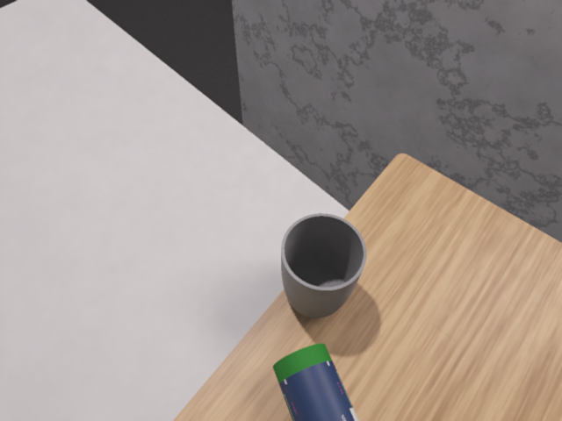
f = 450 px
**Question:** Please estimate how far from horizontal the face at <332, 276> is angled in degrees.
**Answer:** Approximately 0 degrees

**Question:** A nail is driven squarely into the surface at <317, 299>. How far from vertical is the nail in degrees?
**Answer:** Approximately 89 degrees

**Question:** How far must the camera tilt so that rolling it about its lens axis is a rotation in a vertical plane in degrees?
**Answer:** Approximately 59 degrees

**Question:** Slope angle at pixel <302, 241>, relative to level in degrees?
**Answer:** Approximately 88 degrees

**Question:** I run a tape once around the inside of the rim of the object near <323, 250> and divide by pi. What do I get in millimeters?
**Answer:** Approximately 63 mm

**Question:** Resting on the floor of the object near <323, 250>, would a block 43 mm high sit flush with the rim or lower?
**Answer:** Yes

